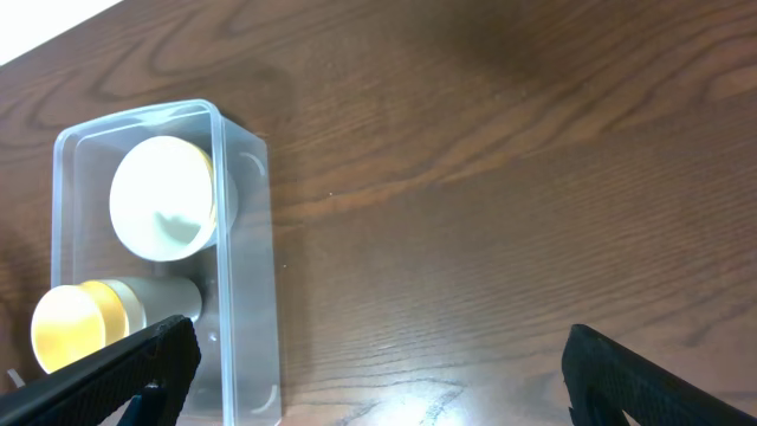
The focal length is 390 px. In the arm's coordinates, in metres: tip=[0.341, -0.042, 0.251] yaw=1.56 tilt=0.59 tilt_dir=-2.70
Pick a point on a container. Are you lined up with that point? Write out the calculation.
Container: pixel (234, 395)
Going straight down, the gripper lands at: (457, 278)
Offset right in the image ≈ -0.162 m
Offset up in the image ≈ -0.088 m
Image right, in the arm's axes = (cos(yaw), sin(yaw)) = (cos(1.56), sin(1.56)) = (0.011, 1.000)
Image up, in the arm's axes = (-sin(yaw), cos(yaw)) = (-1.000, 0.011)
Move = offset right × image right + offset up × image up = -0.162 × (0.011, 1.000) + (-0.088) × (-1.000, 0.011) = (0.086, -0.163) m
New position = tip + move = (0.341, -0.042) + (0.086, -0.163) = (0.427, -0.205) m
Length of the move = √(0.086² + (-0.163)²) = 0.184 m
Lined up (within 0.02 m)? 0.184 ≥ 0.02, so no
